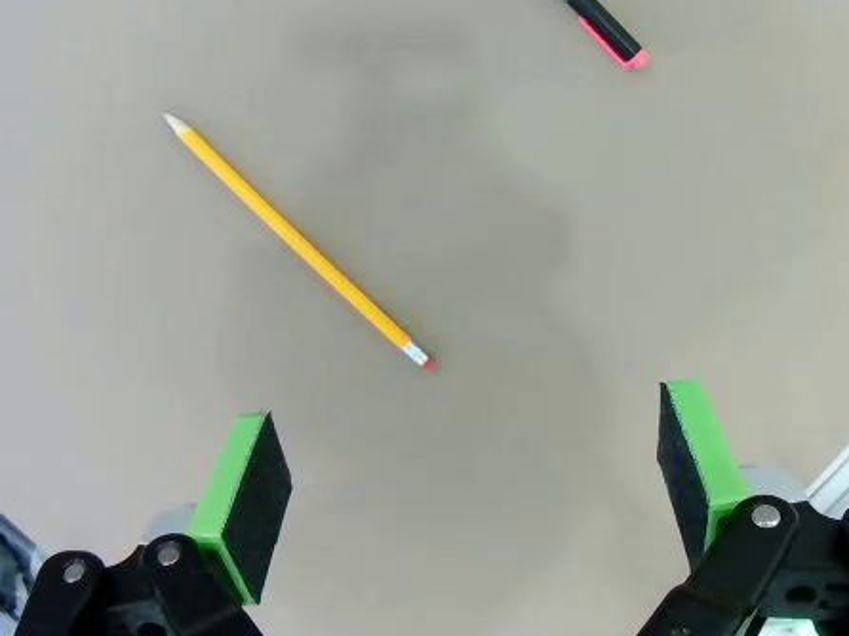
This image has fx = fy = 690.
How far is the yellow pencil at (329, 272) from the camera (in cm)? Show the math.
True span: about 19.0 cm
Opposite edges: (165, 114), (430, 369)
Span in pixels = sqrt((430 - 165)^2 + (369 - 114)^2) = 368 px
Distance from the camera = focal length * true span / span in pixels = 690 * 19.0 / 368 = 35.6 cm
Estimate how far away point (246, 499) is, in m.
0.126
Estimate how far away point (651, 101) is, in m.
0.340
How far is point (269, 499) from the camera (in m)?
0.137
